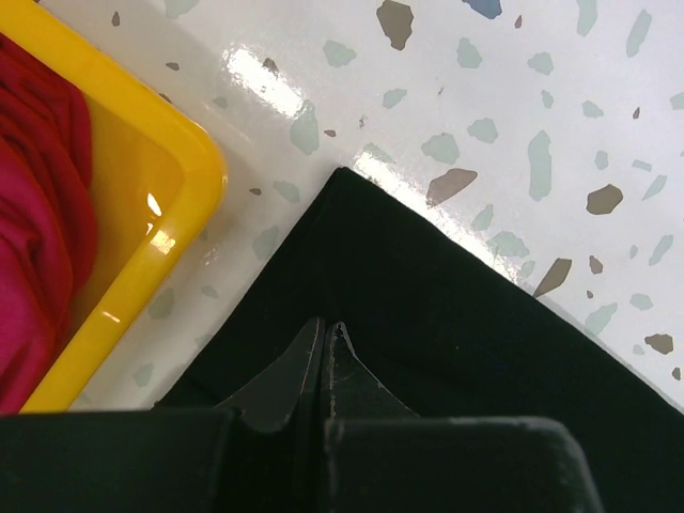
<question>In this picture, how far from the camera is point (445, 320)? [cm]</question>
<answer>20.5 centimeters</answer>
<question>For point (321, 192) and point (611, 386), which is farther from the camera?</question>
<answer>point (611, 386)</answer>
<question>Is point (435, 189) nearer than 9 centimeters to the camera or not?</question>
<answer>nope</answer>
<question>In this picture, how far from the camera is point (228, 191)? [cm]</question>
<answer>18.5 centimeters</answer>
